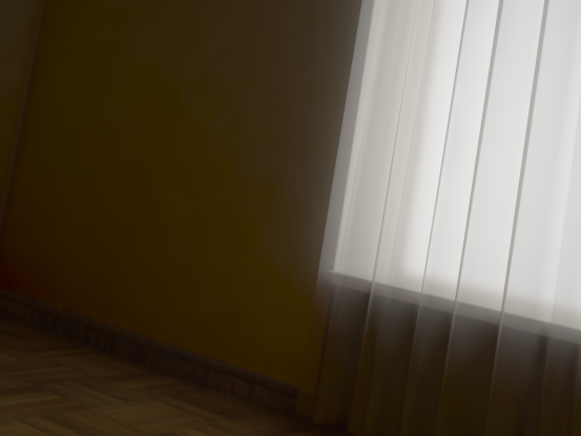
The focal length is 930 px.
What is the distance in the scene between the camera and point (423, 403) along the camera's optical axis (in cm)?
274

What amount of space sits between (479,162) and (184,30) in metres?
1.38

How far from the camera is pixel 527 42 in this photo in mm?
2597

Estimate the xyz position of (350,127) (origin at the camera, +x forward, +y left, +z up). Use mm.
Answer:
(2921, -189, 283)

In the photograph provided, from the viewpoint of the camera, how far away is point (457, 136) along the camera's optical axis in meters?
2.69

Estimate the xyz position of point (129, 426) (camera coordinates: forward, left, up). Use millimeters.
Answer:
(2739, 449, -572)

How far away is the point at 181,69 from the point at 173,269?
29.0 inches

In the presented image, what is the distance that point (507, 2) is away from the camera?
2.60m

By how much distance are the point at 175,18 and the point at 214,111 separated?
0.44 m

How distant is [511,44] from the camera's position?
2.61 meters

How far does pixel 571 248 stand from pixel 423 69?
0.67m

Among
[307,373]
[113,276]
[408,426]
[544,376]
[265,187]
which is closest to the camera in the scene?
[544,376]

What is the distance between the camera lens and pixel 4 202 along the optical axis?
4.01 metres

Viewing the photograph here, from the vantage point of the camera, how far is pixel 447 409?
2663 millimetres

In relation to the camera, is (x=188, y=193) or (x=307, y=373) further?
(x=188, y=193)

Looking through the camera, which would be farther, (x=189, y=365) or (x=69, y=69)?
(x=69, y=69)

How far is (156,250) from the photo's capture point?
349 cm

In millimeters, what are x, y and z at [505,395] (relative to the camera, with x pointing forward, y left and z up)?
(2565, -571, -463)

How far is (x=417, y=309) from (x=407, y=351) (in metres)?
0.12

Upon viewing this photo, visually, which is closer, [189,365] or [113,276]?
[189,365]

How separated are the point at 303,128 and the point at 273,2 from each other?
48 centimetres

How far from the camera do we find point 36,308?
3838mm

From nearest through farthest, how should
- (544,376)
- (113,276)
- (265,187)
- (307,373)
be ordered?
(544,376), (307,373), (265,187), (113,276)
